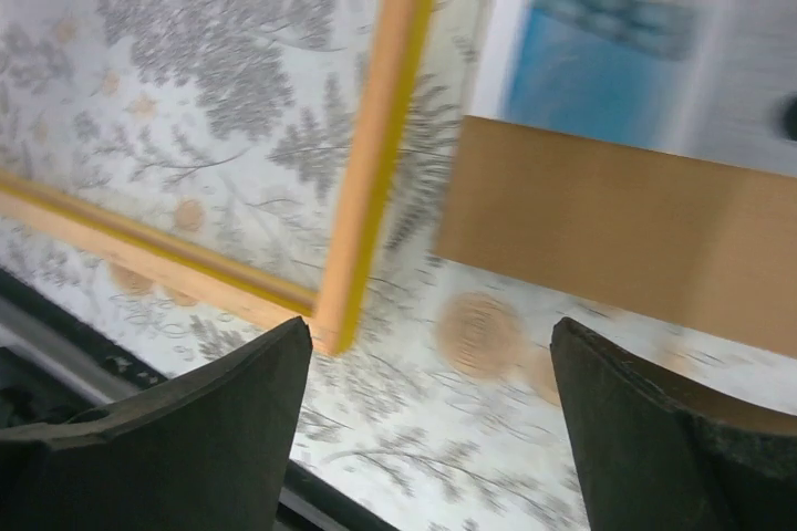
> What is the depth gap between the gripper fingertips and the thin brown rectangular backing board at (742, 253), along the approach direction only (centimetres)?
Approx. 3.5 centimetres.
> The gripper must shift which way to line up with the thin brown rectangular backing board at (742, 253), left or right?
Right.
